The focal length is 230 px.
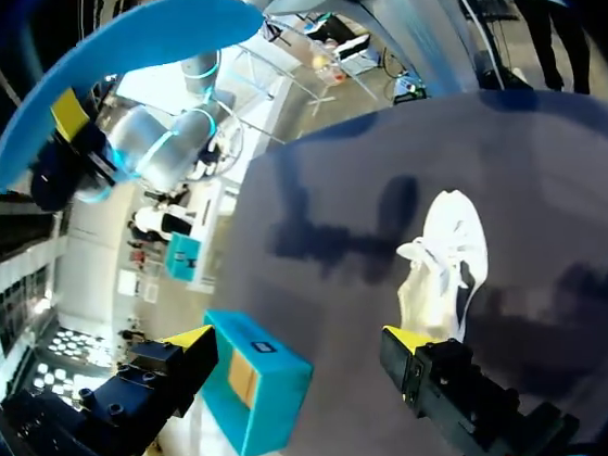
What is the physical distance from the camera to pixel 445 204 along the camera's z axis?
29.2cm

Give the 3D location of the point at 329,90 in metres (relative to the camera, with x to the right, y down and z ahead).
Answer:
(0.282, -1.509, 2.184)

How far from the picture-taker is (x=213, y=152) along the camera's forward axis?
11.282 ft

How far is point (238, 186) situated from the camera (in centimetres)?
161.0

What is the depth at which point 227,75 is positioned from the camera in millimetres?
2738

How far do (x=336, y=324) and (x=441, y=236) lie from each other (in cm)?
28.6

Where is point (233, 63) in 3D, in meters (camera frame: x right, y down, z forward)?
(-1.014, -2.468, 2.655)

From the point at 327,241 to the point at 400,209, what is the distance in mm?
190

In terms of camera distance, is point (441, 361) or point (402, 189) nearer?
point (441, 361)

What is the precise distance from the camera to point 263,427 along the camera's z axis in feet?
1.187

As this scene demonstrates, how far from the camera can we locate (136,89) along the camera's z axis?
2.819 m

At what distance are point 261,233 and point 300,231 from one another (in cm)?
20.7

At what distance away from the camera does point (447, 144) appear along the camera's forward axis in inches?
14.39

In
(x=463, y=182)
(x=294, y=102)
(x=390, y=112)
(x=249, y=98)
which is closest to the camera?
(x=463, y=182)

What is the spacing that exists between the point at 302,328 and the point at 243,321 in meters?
0.222

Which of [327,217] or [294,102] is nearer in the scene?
[327,217]

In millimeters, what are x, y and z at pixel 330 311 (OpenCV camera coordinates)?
(58, 178, 469)

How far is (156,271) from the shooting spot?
6.295 metres

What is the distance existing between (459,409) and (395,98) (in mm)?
1340

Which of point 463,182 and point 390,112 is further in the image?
point 390,112

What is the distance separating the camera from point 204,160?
134.97 inches

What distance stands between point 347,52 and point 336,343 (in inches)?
91.73

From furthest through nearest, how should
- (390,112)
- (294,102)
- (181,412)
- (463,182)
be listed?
(294,102) → (390,112) → (463,182) → (181,412)
